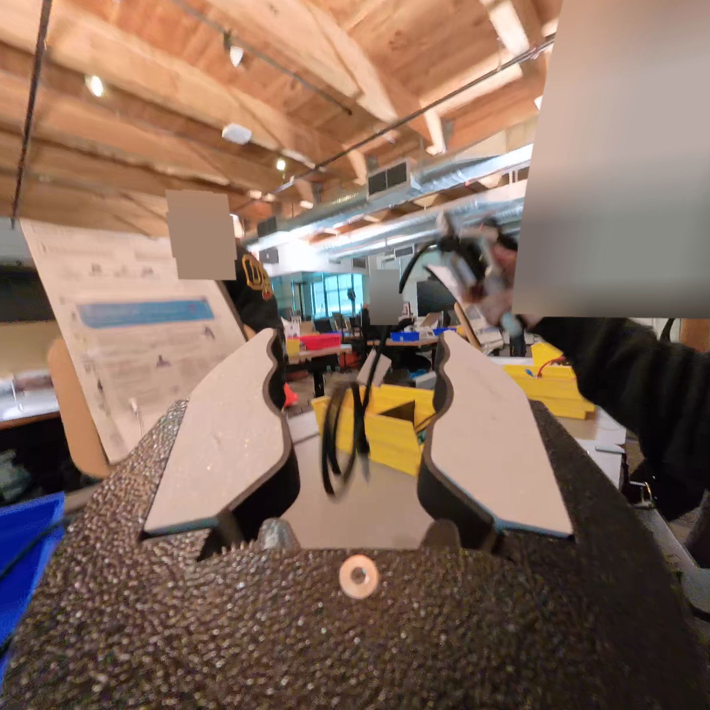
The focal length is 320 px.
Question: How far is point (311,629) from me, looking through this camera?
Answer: Around 0.04 metres

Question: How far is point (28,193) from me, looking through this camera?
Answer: Around 4.94 metres

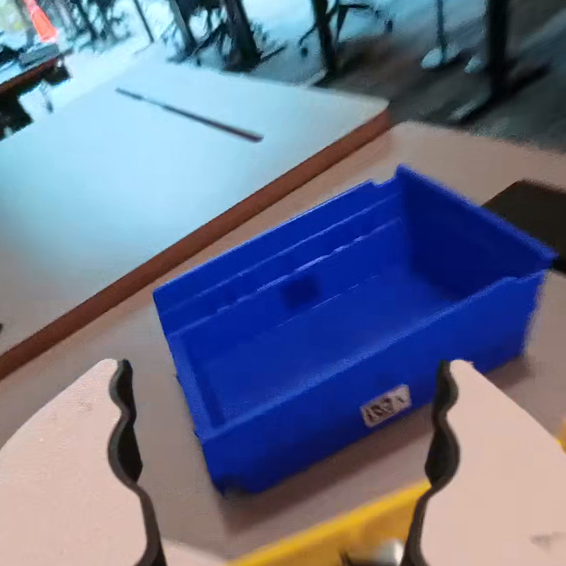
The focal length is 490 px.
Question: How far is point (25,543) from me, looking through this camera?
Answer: Around 0.07 metres

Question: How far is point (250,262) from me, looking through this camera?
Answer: Around 0.51 metres

